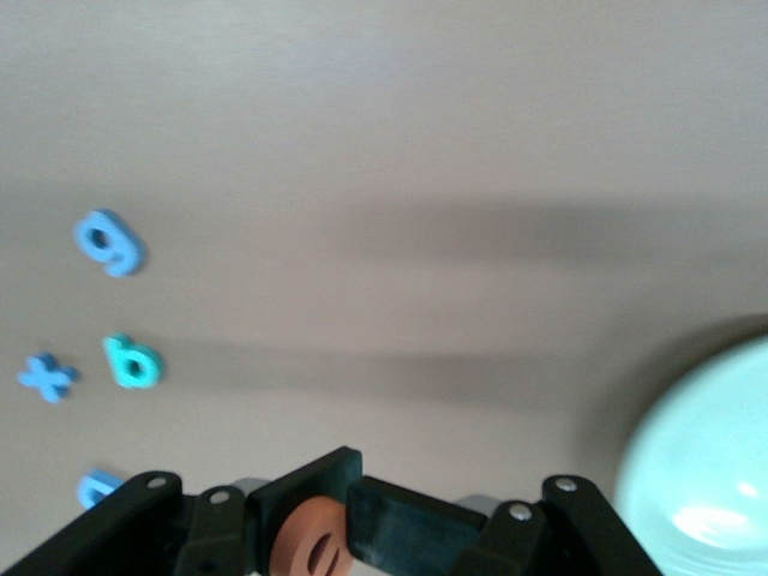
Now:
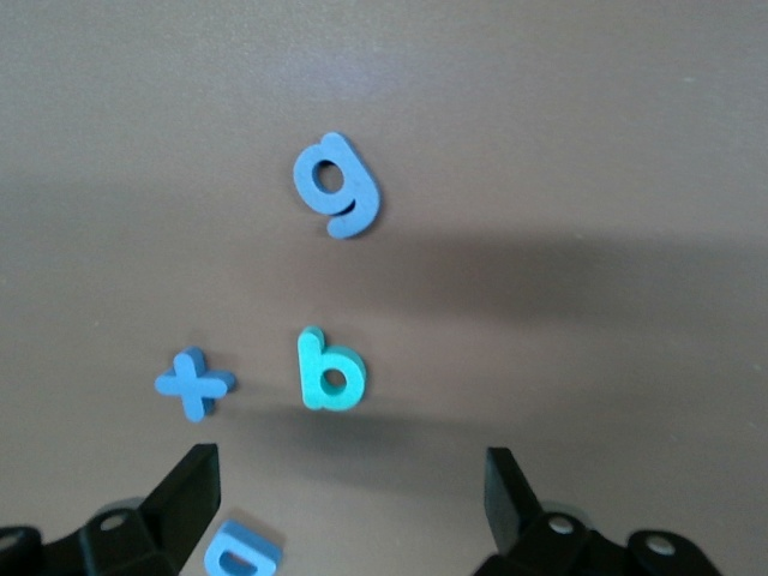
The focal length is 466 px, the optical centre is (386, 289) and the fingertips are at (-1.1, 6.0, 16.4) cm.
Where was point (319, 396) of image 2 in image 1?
[126, 378]
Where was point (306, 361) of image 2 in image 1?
[113, 356]
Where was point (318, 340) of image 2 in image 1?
[119, 341]
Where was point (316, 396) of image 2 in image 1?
[124, 378]
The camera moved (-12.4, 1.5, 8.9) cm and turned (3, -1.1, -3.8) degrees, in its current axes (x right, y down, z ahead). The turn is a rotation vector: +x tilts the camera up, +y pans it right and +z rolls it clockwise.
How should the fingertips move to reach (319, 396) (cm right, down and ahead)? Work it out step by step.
Same point in image 1: (126, 378)
Lens distortion: small
Without the rotation = (126, 378) rotated by (-3, 1.1, 3.8) degrees = (129, 385)
Disparity in x = 129 - 319 = -190 px
Pixels from centre = 129 - 386 = -257 px
Depth = (focal length × move right - pixels from centre × move ahead) / disparity = (466 × (-12.4) - (-257) × 8.9) / (-190) = (-5778.4 - (-2287.3)) / (-190) = -3491.1 / (-190) = 18.4 cm
Right of the camera = (x - centre x) × depth / focal length = (319 - 386) × 18.4 / 466 = -2.6 cm
Down from the camera = (y - centre y) × depth / focal length = (396 - 289) × 18.4 / 466 = 4.2 cm
From the fingertips = (right, down, depth) - fingertips = (-2.6, 4.2, 18.4) - (-1.1, 6.0, 16.4) = (-1.5, -1.8, 2.0) cm
Between the fingers? no
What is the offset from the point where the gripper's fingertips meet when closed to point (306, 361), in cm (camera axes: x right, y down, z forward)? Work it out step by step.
Same point in image 1: (113, 356)
Lens distortion: small
Without the rotation = (113, 356) rotated by (-3, 1.1, 3.8) degrees = (118, 362)
Disparity in x = 118 - 306 = -188 px
Pixels from centre = 118 - 386 = -268 px
Depth = (focal length × move right - pixels from centre × move ahead) / disparity = (466 × (-12.4) - (-268) × 8.9) / (-188) = (-5778.4 - (-2385.2)) / (-188) = -3393.2 / (-188) = 18.0 cm
Right of the camera = (x - centre x) × depth / focal length = (306 - 386) × 18.0 / 466 = -3.1 cm
Down from the camera = (y - centre y) × depth / focal length = (361 - 289) × 18.0 / 466 = 2.8 cm
From the fingertips = (right, down, depth) - fingertips = (-3.1, 2.8, 18.0) - (-1.1, 6.0, 16.4) = (-2.0, -3.2, 1.6) cm
Between the fingers? no
